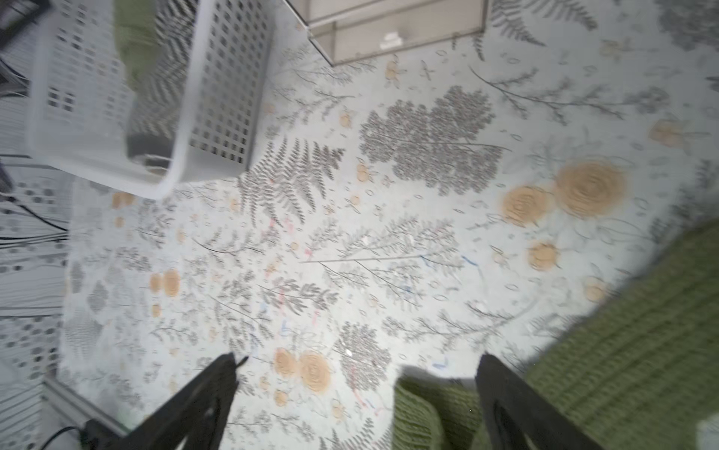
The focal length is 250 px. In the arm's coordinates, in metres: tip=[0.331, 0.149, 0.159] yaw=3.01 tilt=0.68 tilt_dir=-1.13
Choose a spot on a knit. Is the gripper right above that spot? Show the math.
Knit: at (627, 375)
Spot straight below the gripper: (422, 300)
Gap right in the picture ≈ 0.128 m
Gap up in the picture ≈ -0.030 m
Picture right, in the arm's axes = (cos(yaw), sin(yaw)) = (cos(3.01), sin(3.01)) = (-0.991, 0.131)
Picture up, in the arm's axes = (-sin(yaw), cos(yaw)) = (-0.131, -0.991)
Move = gap right × picture right + gap up × picture up = 0.128 × (-0.991, 0.131) + (-0.030) × (-0.131, -0.991) = (-0.123, 0.046) m
Goal = tip + move = (0.331, 0.149) + (-0.123, 0.046) = (0.208, 0.195) m
Distance to move = √((-0.123)² + 0.046²) = 0.131 m
Lined up (within 0.02 m)? 0.131 ≥ 0.02, so no
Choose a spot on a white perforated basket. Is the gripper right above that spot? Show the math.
White perforated basket: at (203, 155)
Spot straight below the gripper: (422, 300)
Gap right in the picture ≈ -0.190 m
Gap up in the picture ≈ 0.123 m
Picture right, in the arm's axes = (cos(yaw), sin(yaw)) = (cos(3.01), sin(3.01)) = (-0.991, 0.131)
Picture up, in the arm's axes = (-sin(yaw), cos(yaw)) = (-0.131, -0.991)
Move = gap right × picture right + gap up × picture up = -0.190 × (-0.991, 0.131) + 0.123 × (-0.131, -0.991) = (0.172, -0.147) m
Goal = tip + move = (0.331, 0.149) + (0.172, -0.147) = (0.503, 0.002) m
Distance to move = √(0.172² + (-0.147)²) = 0.226 m
Lined up (within 0.02 m)? 0.226 ≥ 0.02, so no
